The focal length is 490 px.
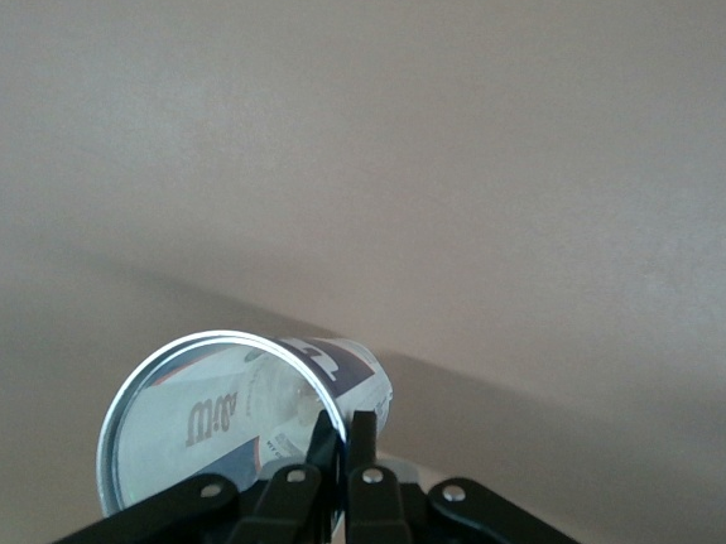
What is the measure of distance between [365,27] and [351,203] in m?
0.133

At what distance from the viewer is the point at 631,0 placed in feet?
1.104

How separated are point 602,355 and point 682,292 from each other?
0.232 feet

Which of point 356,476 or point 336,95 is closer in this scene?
point 356,476

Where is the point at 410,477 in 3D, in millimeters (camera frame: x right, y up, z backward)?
(35, -149, -353)

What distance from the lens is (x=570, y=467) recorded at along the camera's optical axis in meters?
0.353

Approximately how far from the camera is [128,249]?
401 mm

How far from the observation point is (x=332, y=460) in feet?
0.448

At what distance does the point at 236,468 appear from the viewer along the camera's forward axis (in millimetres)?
202

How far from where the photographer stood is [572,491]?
35.3cm

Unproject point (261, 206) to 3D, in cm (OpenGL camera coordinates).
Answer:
(-7.8, 5.1, -38.3)

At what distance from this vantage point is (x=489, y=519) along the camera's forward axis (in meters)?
0.102

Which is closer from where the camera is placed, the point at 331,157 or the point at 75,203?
the point at 331,157

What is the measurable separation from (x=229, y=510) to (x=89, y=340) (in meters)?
0.356

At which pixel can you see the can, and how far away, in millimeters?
(210, 420), 196 millimeters

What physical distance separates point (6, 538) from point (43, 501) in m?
0.048

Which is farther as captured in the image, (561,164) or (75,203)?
(75,203)

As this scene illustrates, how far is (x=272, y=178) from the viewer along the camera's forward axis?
381mm
